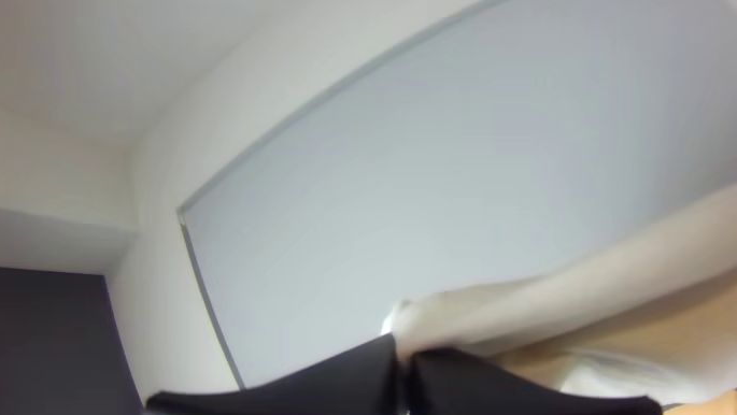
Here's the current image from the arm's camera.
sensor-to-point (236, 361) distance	96.7cm
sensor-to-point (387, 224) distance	85.9cm
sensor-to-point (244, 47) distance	112.1cm
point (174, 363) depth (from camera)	107.1cm
